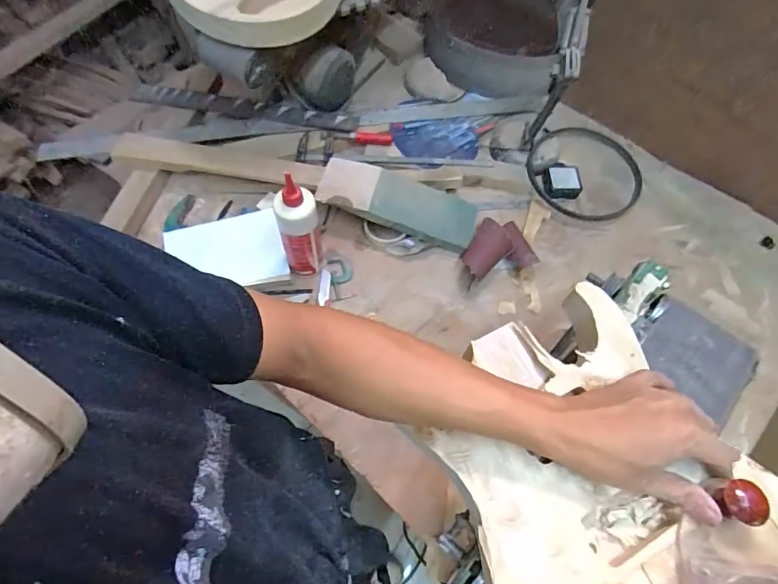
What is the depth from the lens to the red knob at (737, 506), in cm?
36.0
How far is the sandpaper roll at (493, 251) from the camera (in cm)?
83.8
